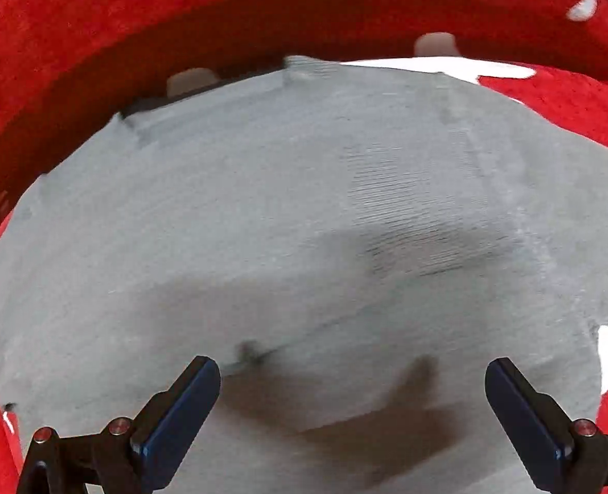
- depth reading for the spot at <111, 57>: 0.159 meters.
- distance camera to the spot at <187, 36>: 0.172 meters.
- the spot at <339, 1> depth value: 0.170 meters.
- camera range to the spot at <215, 22>: 0.169 meters.
